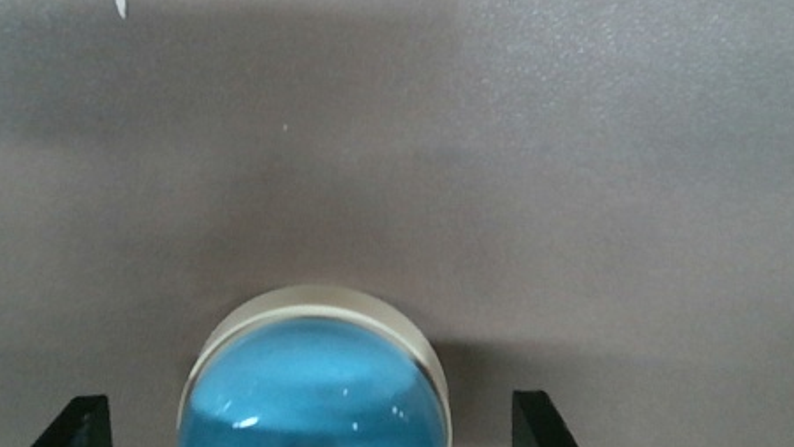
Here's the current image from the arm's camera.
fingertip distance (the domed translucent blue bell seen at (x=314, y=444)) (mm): 33
